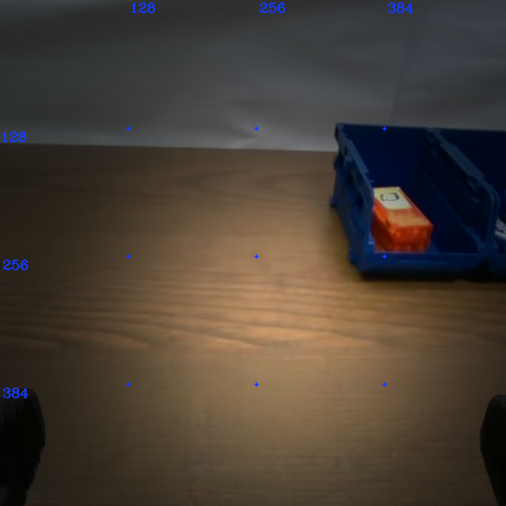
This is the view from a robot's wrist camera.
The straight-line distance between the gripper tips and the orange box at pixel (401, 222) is 0.311 m.
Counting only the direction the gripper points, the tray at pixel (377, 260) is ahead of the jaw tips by 0.255 m.
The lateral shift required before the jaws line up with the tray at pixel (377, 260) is 0.082 m right.
